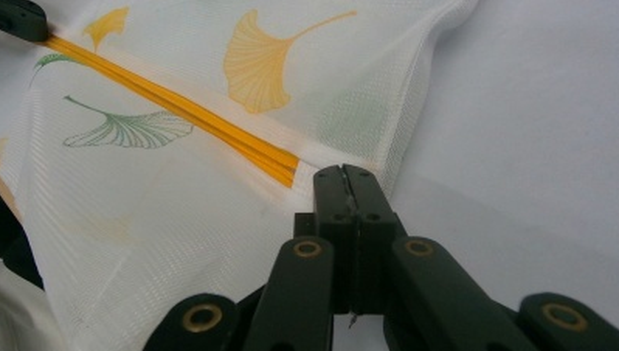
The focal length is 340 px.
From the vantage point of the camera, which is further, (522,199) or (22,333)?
(22,333)

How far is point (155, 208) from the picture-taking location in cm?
13.4

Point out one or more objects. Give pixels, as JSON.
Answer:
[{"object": "mesh bag", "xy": [177, 215]}]

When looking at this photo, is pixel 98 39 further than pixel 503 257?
Yes

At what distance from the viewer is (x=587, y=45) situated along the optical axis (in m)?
0.115

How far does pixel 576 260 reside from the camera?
0.096 metres

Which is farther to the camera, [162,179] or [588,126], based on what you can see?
[162,179]

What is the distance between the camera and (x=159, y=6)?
0.727ft

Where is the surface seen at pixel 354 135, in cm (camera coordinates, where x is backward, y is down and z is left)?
(-10.2, -1.2, -1.4)

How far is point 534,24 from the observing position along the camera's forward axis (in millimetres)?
125

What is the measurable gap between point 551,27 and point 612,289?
0.091 m

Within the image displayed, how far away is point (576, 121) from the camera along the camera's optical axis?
0.108m

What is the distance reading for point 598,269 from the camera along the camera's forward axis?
3.66 inches

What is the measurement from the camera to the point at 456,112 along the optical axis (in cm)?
12.5

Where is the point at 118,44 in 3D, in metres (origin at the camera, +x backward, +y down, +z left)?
(-0.227, -0.088, 0.129)

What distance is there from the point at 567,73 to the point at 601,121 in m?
0.021

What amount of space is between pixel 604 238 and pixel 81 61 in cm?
29.9
